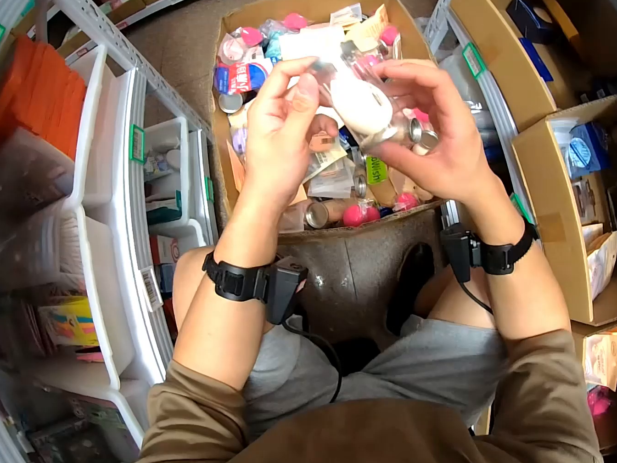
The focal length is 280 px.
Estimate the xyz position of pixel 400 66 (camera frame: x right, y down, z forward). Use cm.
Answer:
(6.7, -12.5, 17.8)

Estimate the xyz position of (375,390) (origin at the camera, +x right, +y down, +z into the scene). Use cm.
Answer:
(10.5, 26.4, 40.8)

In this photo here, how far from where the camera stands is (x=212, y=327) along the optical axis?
26.9 cm

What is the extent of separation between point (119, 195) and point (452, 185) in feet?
1.59

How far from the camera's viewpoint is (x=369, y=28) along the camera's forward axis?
1.699 ft

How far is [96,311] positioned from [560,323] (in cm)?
60.1

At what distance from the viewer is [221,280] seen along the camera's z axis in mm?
266

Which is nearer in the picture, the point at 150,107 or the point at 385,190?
the point at 385,190

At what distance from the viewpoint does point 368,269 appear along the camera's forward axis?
0.87m

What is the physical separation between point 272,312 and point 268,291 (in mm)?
24

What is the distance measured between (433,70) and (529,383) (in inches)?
12.55

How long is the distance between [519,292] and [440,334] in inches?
6.75

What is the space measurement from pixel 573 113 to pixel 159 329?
2.339ft

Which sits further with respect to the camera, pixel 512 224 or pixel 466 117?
pixel 512 224

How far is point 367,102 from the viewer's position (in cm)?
19.3

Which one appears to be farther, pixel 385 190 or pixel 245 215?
pixel 385 190

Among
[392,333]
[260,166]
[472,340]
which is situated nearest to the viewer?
[260,166]

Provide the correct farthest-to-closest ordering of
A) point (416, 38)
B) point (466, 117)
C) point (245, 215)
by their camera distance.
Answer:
point (416, 38), point (245, 215), point (466, 117)

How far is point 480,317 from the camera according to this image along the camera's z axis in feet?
1.07

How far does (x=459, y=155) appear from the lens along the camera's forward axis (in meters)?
0.20

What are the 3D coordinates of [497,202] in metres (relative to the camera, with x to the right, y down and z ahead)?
(0.181, -0.028, 0.228)

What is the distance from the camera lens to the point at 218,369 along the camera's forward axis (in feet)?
0.92

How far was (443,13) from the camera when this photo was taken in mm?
428
